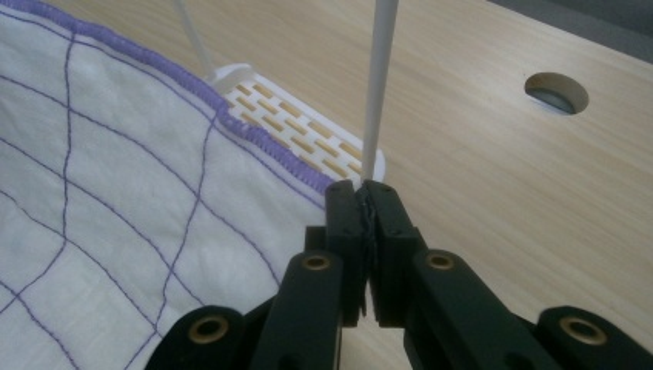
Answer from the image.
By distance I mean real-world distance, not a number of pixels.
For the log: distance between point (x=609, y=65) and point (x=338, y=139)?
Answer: Roughly 25.2 cm.
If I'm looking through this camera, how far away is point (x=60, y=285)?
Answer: Estimated at 21.0 cm.
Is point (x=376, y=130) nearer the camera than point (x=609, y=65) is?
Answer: Yes.
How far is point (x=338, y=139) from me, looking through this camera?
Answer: Maybe 24.4 cm.
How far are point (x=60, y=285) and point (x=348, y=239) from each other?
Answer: Approximately 22.5 cm.
